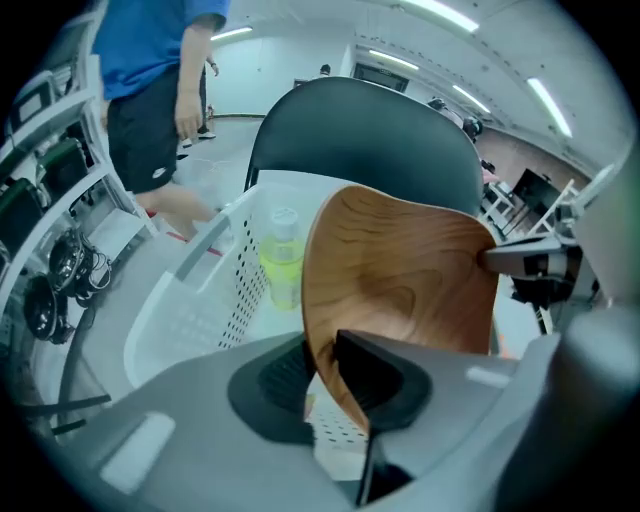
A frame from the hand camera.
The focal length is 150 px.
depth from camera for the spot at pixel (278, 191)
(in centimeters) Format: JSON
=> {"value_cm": 19.4}
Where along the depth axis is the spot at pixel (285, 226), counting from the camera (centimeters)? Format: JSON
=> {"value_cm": 13.4}
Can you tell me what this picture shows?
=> A gripper holds a curved wooden piece over a white plastic basket with a bottle of yellow-green liquid in it, in front of a dark chair in a bright room where a person in a blue shirt stands nearby.
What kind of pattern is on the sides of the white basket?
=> The sides have rows of small holes.
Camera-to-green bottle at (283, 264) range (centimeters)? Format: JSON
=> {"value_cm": 15.8}
